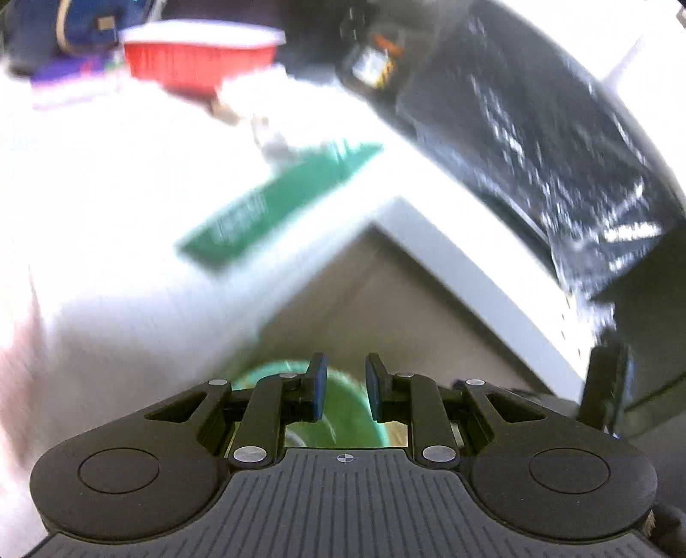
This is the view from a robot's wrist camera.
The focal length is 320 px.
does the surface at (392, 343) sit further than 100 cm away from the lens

No

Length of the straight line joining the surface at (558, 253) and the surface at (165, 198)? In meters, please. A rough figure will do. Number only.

0.52

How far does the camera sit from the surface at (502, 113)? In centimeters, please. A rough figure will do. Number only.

37

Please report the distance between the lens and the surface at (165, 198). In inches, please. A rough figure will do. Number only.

8

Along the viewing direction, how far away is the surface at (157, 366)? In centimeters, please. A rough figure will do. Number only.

13

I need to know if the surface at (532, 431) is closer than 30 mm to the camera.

No

